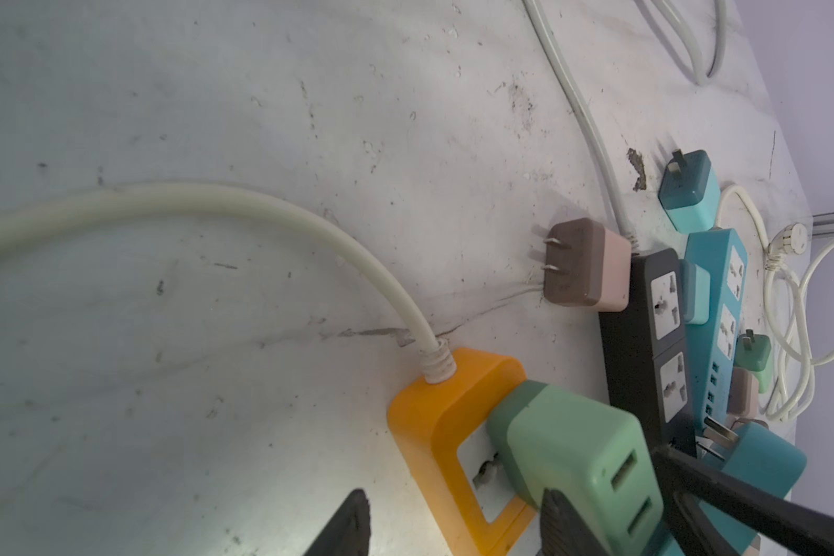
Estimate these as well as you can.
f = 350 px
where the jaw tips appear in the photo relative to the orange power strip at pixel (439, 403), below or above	below
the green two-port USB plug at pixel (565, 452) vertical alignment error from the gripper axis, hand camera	1 centimetre up
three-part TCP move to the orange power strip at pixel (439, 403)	1 centimetre left, then 0 centimetres up, then 4 centimetres forward
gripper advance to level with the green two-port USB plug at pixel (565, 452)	1 centimetre
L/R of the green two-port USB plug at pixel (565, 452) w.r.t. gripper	right
